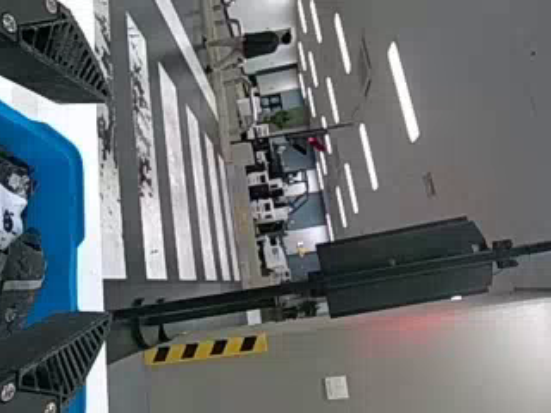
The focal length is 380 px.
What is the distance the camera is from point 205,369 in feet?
7.611

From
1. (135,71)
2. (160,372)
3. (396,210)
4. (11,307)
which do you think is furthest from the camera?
(396,210)

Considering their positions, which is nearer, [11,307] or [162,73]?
[11,307]

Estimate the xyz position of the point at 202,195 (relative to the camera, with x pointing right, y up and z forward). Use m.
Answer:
(-0.956, 0.147, 4.802)

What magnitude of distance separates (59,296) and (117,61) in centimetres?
279.7

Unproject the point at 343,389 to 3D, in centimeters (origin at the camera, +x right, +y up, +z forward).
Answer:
(39.7, -108.4, 224.0)

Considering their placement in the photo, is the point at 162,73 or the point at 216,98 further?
the point at 216,98

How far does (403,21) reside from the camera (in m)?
4.447

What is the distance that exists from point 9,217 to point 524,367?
265.0cm

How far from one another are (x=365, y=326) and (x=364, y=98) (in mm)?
4938

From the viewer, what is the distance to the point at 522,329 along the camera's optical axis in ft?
7.415

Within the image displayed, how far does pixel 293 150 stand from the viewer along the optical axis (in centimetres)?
955.5

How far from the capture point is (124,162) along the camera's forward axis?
8.441 feet

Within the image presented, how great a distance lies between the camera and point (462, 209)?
3785 millimetres

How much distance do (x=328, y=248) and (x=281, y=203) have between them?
7.755 meters

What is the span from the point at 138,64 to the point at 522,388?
11.750 ft

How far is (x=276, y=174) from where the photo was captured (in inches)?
370.25

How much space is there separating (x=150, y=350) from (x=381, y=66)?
189.94 inches

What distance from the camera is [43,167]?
431 mm

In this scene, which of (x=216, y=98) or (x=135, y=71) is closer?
(x=135, y=71)

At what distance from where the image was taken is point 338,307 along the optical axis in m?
1.714

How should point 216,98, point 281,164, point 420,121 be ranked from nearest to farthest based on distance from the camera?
point 420,121, point 216,98, point 281,164

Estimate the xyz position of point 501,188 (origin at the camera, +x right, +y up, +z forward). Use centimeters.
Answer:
(178.3, 14.4, 308.5)
